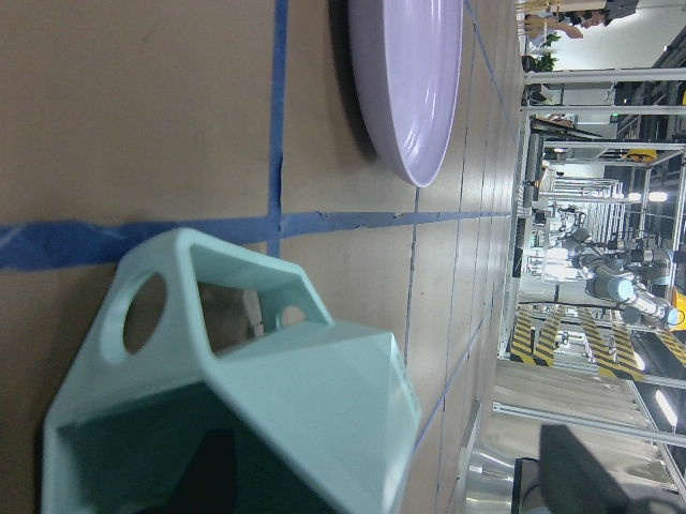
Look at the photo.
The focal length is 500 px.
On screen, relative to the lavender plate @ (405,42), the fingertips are lower.
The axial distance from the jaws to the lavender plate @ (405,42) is 0.199 meters.
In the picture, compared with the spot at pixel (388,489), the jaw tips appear higher.
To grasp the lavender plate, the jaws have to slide right.
